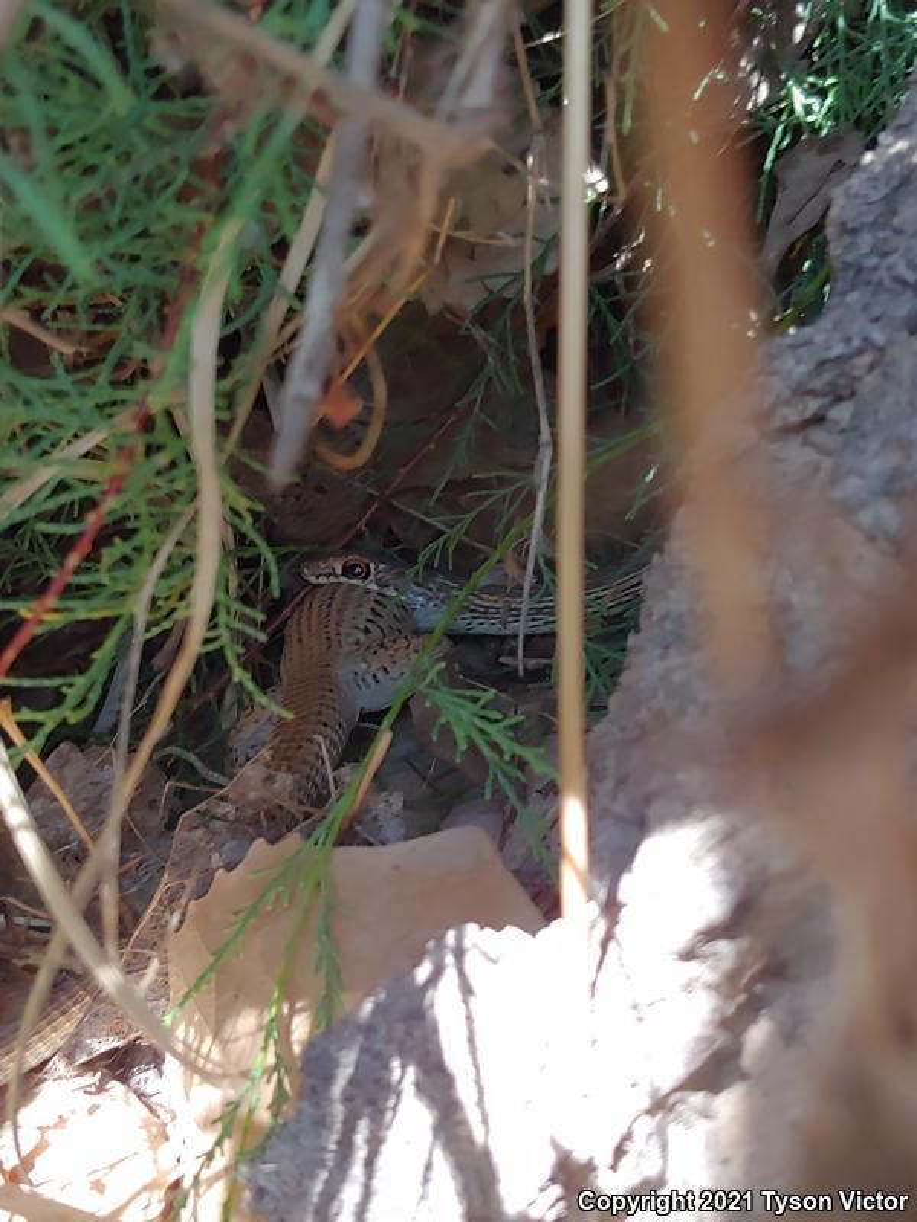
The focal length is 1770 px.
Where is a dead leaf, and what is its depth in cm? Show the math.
Location: (495, 231)
Endpoints: (431, 313), (558, 121)
Size in pixels = sqrt((558 - 431)**2 + (313 - 121)**2) = 230 px
True size ~ 7.1 cm
Distance from the camera = focal length * true size / size in pixels = 1770 * 7.1 / 230 = 54.6 cm
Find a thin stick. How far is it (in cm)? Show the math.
Location: (540, 397)
Endpoints: (521, 677), (540, 132)
Size in pixels = sqrt((540 - 521)**2 + (677 - 132)**2) = 545 px
True size ~ 14.7 cm
Distance from the camera = focal length * true size / size in pixels = 1770 * 14.7 / 545 = 47.7 cm
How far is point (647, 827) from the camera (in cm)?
41.2
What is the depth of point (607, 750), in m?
0.435
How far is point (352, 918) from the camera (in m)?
0.468
